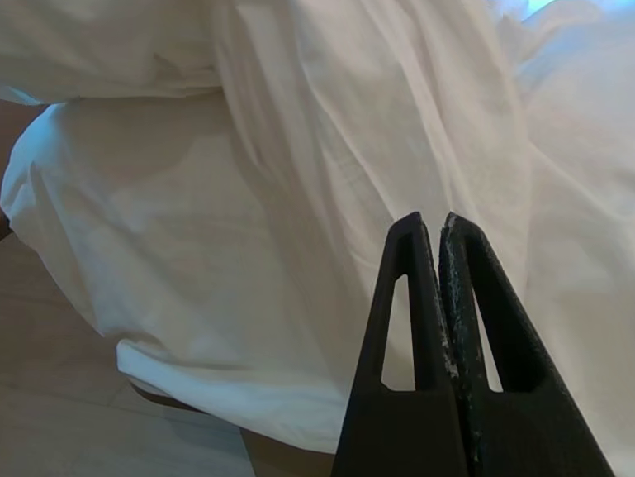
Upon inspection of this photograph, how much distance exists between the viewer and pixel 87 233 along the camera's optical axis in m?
0.533

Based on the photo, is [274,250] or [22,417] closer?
[274,250]

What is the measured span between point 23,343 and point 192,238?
756 millimetres

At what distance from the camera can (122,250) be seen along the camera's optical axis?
0.526m

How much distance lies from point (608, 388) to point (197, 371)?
1.343 feet

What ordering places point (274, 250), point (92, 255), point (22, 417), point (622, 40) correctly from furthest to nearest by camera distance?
point (22, 417) → point (92, 255) → point (274, 250) → point (622, 40)

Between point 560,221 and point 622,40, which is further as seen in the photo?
point 622,40

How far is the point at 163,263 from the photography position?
1.685ft

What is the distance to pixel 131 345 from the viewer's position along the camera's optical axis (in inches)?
23.08

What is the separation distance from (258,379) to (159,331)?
0.107 meters

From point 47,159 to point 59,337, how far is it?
652 millimetres

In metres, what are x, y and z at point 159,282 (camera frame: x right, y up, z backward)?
(-0.146, -0.042, -0.528)

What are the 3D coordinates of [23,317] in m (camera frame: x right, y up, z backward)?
(-0.564, -0.154, -1.124)

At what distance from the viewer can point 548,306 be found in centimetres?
25.9

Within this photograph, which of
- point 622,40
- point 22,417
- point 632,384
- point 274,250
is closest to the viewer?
point 632,384

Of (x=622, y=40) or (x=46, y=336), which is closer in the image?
(x=622, y=40)

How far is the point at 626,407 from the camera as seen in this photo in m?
0.241

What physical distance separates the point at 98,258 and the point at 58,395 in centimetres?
55.1

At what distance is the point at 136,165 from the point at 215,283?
122 millimetres

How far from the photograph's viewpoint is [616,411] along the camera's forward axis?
0.245 m

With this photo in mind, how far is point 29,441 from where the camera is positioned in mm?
908

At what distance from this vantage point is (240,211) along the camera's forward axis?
1.484ft

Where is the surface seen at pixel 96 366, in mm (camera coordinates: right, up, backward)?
(-389, -229, -1010)
